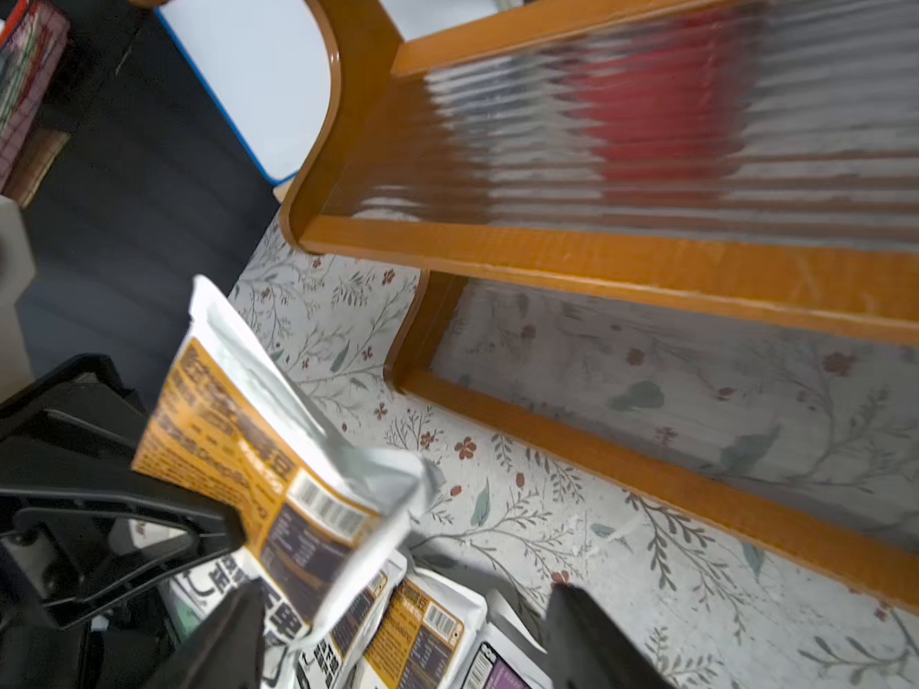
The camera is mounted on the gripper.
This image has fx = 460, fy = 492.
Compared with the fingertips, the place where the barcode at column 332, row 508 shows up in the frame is higher.
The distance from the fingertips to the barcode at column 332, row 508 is 1.3 inches.
